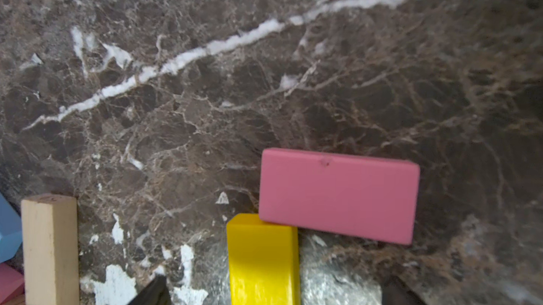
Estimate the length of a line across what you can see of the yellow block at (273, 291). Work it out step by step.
True size ≈ 3.2 cm
Edge pixels: (230, 293), (300, 290)
Size in the image = sqrt((300 - 230)^2 + (293 - 290)^2) = 70 px
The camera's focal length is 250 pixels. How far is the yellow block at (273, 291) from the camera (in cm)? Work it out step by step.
Distance = focal length * true size / size in the image = 250 * 3.2 / 70 = 11.4 cm
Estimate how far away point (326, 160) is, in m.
0.099
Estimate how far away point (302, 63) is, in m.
0.113
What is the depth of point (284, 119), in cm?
11.7
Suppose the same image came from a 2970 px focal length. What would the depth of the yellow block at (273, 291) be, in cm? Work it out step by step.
Distance = focal length * true size / size in the image = 2970 * 3.2 / 70 = 135.8 cm
